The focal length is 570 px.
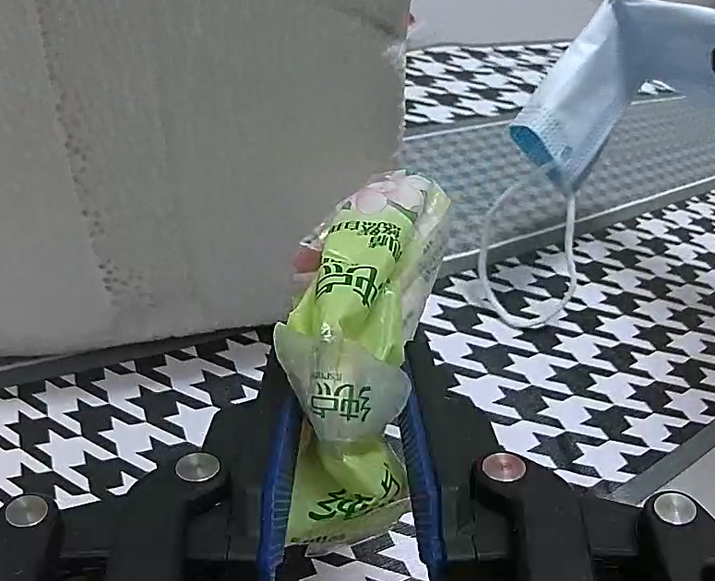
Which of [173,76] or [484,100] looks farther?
[484,100]

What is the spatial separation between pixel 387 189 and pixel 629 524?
90 millimetres

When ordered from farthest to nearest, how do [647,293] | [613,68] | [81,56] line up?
[647,293]
[613,68]
[81,56]

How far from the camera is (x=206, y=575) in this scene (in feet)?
0.231

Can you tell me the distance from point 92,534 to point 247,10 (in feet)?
0.410

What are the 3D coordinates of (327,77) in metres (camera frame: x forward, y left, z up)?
(0.154, 0.009, 0.060)

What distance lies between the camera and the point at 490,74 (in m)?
0.412

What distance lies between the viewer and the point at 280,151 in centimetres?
16.6

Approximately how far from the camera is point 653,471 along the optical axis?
0.177 m

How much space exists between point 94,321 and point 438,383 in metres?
0.140

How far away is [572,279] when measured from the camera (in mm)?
248

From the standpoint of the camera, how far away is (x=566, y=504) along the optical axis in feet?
0.241

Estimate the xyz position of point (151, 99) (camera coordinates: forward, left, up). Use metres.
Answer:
(0.142, 0.056, 0.051)

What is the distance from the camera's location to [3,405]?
18.3 cm

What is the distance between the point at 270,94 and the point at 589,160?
13.7 centimetres

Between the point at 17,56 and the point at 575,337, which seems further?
the point at 575,337

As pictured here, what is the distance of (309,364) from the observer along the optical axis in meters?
0.096

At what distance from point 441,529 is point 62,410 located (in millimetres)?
162

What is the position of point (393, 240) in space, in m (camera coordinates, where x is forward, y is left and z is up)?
(0.120, -0.008, 0.011)

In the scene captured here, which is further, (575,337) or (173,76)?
(575,337)

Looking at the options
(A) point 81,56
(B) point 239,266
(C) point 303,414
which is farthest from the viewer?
(B) point 239,266

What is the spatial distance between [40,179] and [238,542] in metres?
0.126

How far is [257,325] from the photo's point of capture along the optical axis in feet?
0.707
